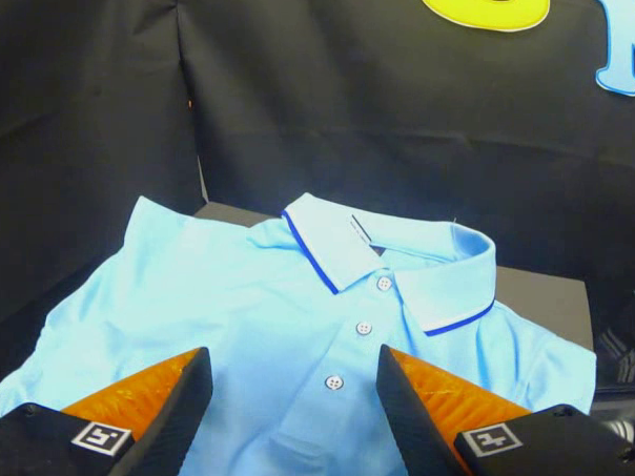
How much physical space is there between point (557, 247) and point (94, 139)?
3.387 ft

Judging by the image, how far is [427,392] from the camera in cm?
10.9

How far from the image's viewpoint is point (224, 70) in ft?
1.857

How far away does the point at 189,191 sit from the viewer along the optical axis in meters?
0.681

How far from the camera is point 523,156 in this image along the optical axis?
1.970ft

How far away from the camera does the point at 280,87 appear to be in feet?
1.957

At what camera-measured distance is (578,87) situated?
471 mm

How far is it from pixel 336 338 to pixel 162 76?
0.618m

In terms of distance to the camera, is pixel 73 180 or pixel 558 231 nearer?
pixel 73 180

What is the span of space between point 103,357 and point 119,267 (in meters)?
0.091

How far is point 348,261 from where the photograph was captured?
0.238 meters

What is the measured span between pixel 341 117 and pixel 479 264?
52.3 cm

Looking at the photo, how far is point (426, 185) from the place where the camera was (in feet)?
2.305

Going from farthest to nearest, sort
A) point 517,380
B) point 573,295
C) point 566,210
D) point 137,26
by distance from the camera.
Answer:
point 566,210
point 137,26
point 573,295
point 517,380

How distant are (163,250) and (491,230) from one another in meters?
0.698

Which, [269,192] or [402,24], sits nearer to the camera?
[402,24]

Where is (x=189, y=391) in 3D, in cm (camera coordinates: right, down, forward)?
(-4.9, 6.9, 11.5)

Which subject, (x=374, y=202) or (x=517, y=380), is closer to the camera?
(x=517, y=380)

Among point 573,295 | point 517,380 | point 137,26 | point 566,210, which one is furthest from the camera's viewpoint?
point 566,210

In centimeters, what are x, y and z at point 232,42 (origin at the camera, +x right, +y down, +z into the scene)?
(-15.6, -41.9, 53.3)

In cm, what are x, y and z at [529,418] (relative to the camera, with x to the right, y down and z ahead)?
(6.2, 6.1, 7.2)

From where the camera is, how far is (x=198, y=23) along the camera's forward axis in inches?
19.77

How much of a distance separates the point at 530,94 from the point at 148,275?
71.3 centimetres
